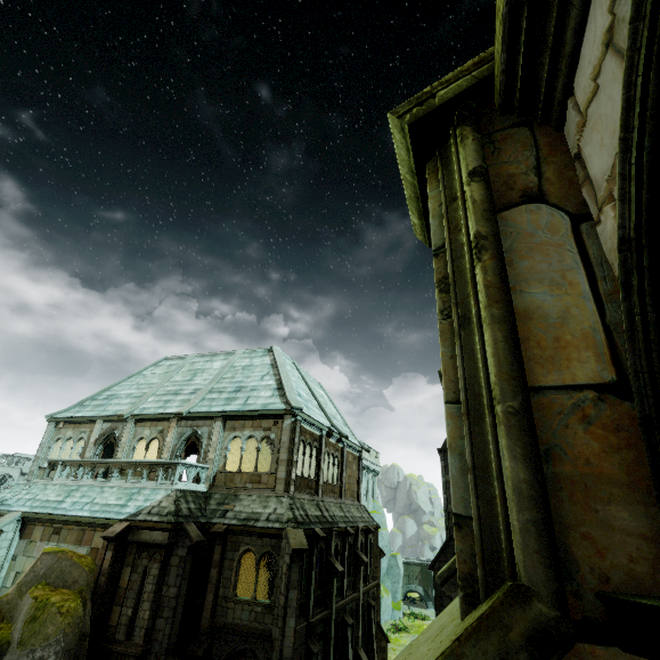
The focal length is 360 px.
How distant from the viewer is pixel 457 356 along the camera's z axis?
4.70ft

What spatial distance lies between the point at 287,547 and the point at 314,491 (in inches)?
230

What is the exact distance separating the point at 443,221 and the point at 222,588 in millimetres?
19086

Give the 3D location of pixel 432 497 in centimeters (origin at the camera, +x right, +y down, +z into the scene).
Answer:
(2238, 3654, 7883)

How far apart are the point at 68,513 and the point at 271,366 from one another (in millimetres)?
12545

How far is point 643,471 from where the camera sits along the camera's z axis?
1.02 metres

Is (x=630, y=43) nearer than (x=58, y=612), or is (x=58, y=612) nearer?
(x=630, y=43)

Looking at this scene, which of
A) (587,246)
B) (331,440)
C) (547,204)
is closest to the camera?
(587,246)

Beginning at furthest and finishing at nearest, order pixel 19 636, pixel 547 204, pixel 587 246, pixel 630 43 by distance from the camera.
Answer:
pixel 19 636
pixel 547 204
pixel 587 246
pixel 630 43

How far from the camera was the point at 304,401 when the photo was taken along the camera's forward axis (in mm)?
23234

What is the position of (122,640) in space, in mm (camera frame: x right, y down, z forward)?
(-8000, 11982, 14345)

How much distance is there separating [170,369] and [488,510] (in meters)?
30.0

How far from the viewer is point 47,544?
17415mm

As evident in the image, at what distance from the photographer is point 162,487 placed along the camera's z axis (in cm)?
1754

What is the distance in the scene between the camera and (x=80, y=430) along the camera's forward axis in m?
24.4

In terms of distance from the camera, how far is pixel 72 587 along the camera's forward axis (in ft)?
46.0

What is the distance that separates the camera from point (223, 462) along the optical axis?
19.8 m

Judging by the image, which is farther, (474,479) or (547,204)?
(547,204)

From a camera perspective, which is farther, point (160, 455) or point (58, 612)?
point (160, 455)

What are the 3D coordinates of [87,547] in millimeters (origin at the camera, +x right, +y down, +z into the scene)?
(-10802, 9710, 16593)

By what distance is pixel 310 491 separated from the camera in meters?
20.5

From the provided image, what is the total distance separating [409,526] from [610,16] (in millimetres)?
87727

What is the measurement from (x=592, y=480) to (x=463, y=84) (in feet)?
6.05
